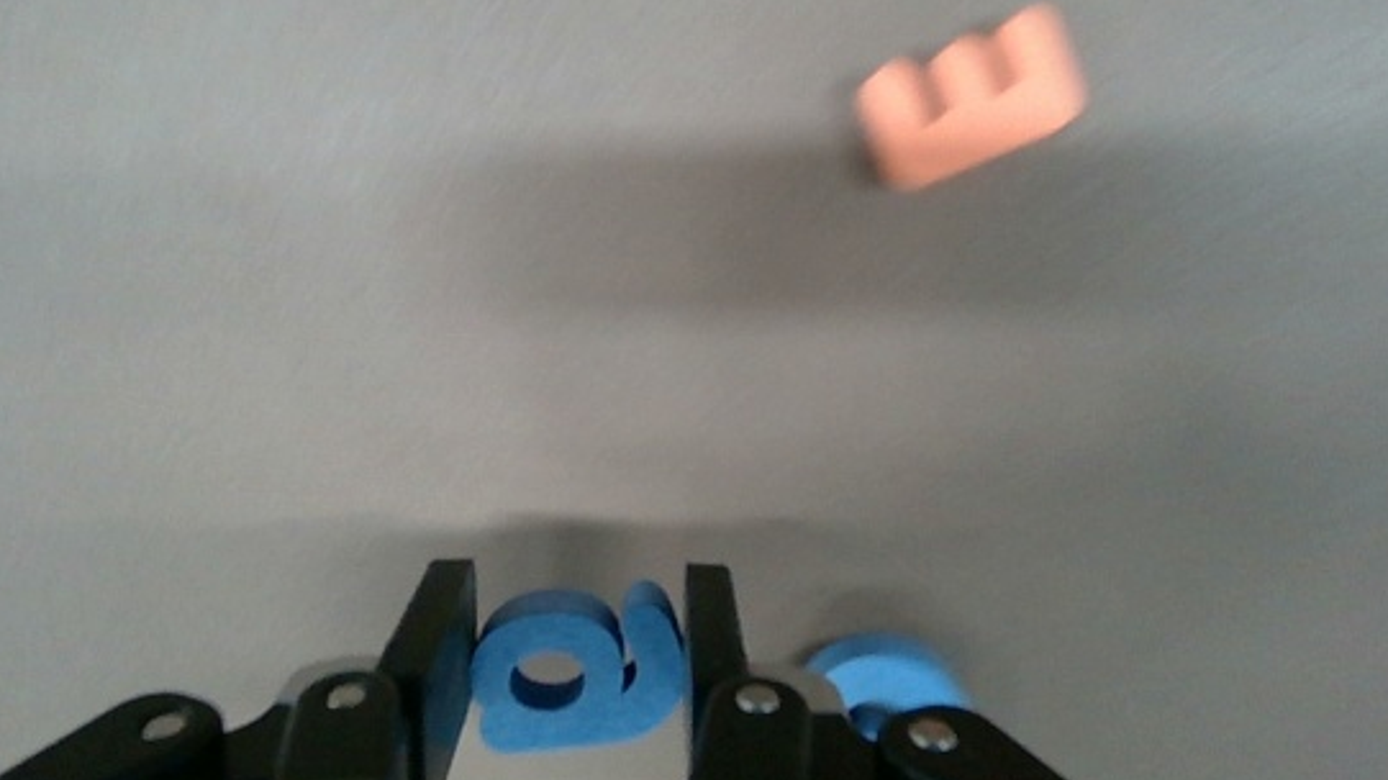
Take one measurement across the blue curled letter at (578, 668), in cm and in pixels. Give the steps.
Actual size ≈ 2.4 cm
Edge pixels: (572, 591), (584, 744)
Size in pixels = √((584 - 572)² + (744 - 591)²) = 153 px
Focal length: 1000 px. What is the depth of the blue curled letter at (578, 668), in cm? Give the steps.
Distance from the camera = focal length × actual size / size in pixels = 1000 × 2.4 / 153 = 15.7 cm
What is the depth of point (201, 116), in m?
0.178
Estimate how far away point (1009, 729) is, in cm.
18.3
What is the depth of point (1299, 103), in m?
0.167
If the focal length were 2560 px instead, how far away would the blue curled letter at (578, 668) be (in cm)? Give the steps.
Distance from the camera = focal length × actual size / size in pixels = 2560 × 2.4 / 153 = 40.2 cm
